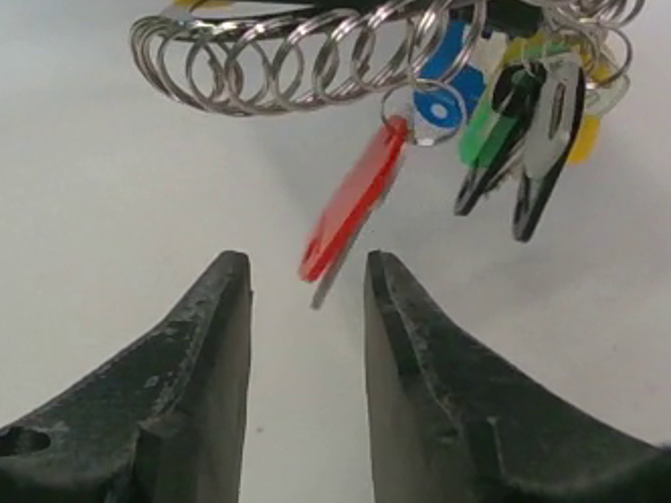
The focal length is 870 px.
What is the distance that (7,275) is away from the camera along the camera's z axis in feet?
0.865

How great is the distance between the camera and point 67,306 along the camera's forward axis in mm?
262

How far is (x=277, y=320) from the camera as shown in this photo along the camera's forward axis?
275 mm

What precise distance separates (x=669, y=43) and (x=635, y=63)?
3.1 cm

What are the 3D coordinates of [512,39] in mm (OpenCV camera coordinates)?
(36, -44, 176)

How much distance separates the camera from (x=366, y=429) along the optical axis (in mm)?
261

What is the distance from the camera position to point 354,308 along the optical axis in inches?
11.20

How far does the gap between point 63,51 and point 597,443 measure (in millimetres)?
293

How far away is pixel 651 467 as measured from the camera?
0.123 ft

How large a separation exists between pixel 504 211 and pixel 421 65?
0.168m

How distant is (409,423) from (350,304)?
7.66 inches

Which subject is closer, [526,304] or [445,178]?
[526,304]

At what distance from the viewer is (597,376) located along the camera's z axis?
0.290 metres

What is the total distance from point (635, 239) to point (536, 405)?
262 millimetres

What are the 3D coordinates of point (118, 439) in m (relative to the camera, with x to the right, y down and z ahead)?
(-0.018, 0.016, 0.074)

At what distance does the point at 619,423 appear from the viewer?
0.922 feet

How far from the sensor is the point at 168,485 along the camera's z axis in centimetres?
6.8

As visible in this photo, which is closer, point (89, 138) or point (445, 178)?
point (89, 138)

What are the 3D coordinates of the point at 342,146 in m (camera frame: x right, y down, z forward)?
(0.002, -0.040, 0.326)

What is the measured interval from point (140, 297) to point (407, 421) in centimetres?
18.9
